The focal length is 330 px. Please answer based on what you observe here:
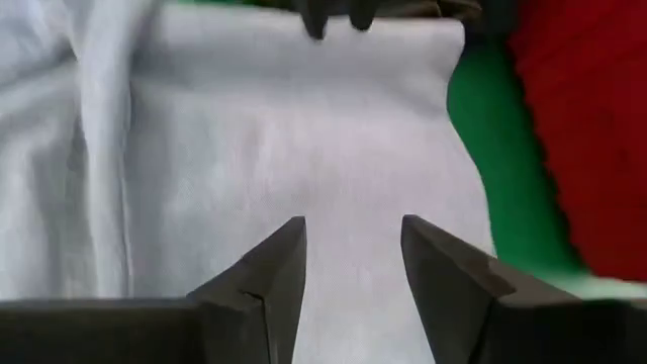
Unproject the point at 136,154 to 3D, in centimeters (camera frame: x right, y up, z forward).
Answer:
(-9.8, 1.5, 17.1)

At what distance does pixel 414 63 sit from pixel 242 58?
0.399 ft

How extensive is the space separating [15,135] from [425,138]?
0.756ft

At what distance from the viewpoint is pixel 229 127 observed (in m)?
0.193

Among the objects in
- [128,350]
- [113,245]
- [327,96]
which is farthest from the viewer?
[327,96]

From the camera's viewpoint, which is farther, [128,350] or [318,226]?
[318,226]

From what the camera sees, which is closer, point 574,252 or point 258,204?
point 258,204

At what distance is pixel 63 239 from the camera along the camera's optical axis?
0.153 m

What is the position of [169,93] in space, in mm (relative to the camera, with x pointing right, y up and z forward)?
(-88, 52, 187)

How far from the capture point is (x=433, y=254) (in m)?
0.084

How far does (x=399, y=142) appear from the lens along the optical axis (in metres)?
0.221

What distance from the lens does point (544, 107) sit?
0.273 metres

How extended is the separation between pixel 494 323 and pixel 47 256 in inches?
7.10

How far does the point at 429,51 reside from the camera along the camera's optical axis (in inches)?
9.42

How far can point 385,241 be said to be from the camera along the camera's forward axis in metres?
0.198

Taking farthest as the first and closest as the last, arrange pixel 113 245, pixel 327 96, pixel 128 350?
pixel 327 96 > pixel 113 245 > pixel 128 350

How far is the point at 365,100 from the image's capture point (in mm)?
226

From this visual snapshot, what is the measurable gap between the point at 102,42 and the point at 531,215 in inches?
13.20

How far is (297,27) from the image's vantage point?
214 mm

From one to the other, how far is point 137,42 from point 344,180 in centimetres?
14.0

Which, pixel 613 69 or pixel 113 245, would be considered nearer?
pixel 113 245

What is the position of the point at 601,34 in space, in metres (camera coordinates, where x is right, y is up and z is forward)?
(0.191, 0.102, 0.224)

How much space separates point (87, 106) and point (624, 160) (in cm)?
33.5
